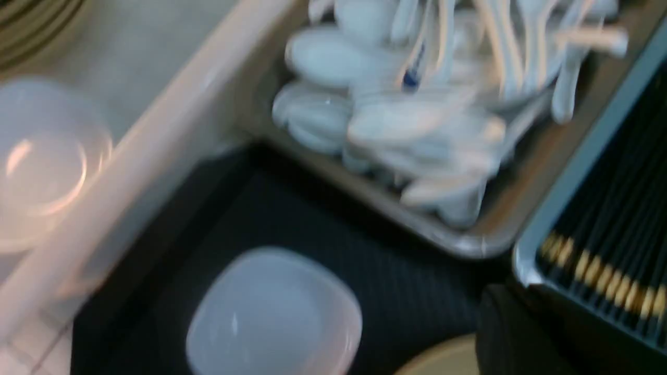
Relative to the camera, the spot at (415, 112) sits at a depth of 35 cm.
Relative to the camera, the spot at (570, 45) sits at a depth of 34 cm.
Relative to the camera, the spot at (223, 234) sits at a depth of 37 cm.
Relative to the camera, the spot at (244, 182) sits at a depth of 38 cm.
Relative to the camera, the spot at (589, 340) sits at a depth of 9 cm.
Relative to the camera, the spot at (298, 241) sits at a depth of 36 cm.
